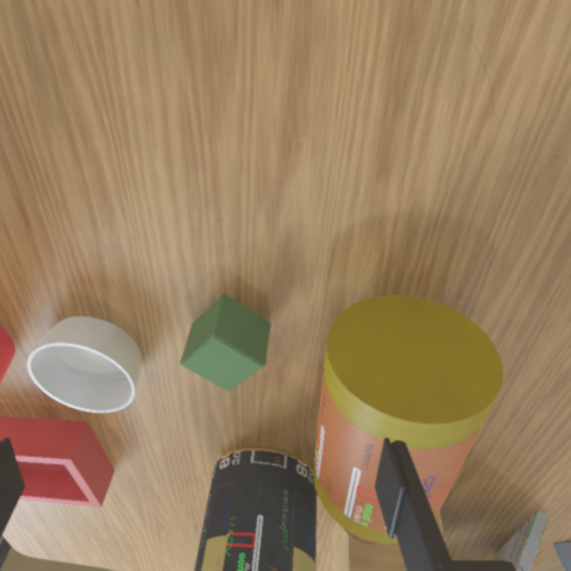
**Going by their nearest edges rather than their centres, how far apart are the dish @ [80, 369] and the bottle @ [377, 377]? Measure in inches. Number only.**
3.5

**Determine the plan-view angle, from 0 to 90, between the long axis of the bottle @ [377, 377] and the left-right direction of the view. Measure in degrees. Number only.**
89

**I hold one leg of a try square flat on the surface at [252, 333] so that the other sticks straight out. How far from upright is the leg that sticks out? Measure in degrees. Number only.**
90

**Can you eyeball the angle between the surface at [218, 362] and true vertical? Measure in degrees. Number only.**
90

